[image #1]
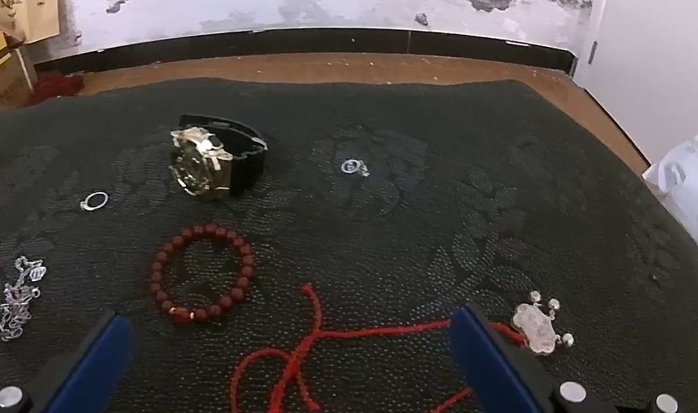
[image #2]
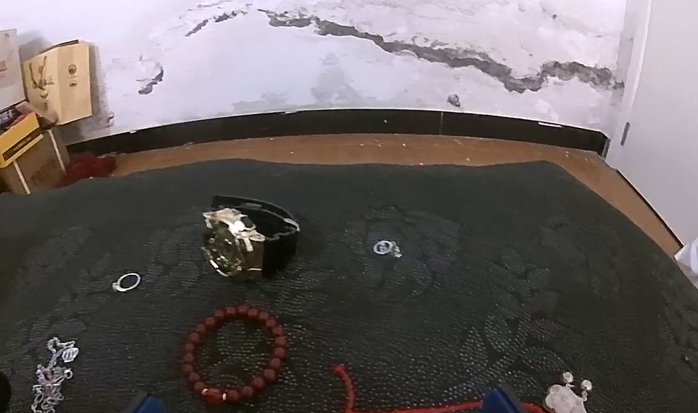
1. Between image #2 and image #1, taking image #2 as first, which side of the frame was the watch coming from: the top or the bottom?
the bottom
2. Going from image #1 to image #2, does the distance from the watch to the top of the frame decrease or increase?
increase
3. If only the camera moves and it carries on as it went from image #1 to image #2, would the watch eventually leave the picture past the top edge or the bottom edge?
the bottom edge
